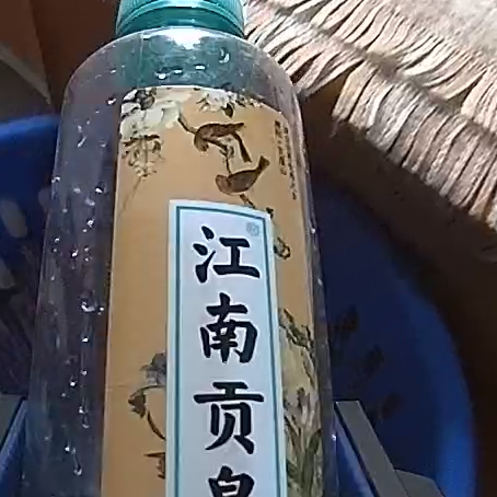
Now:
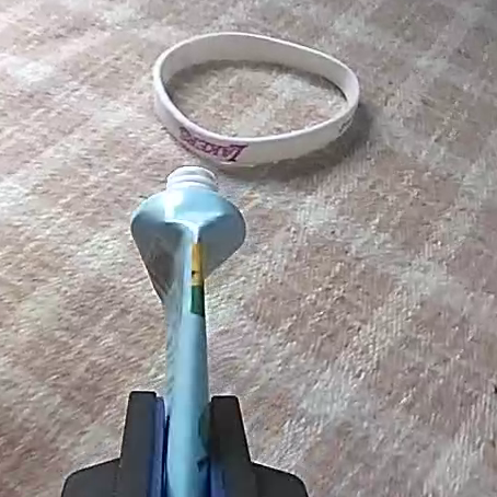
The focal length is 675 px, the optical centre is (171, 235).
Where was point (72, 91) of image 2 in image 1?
out of view
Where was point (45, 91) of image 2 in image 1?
out of view
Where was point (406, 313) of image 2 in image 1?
out of view
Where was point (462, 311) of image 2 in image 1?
out of view
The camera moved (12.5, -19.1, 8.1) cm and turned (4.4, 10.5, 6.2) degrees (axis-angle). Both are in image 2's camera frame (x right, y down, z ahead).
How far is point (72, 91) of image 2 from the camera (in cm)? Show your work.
In image 1: out of view, so can't triangulate
Depth ≈ 24.5 cm
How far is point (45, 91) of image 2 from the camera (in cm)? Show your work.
In image 1: out of view, so can't triangulate
Depth ≈ 24.5 cm
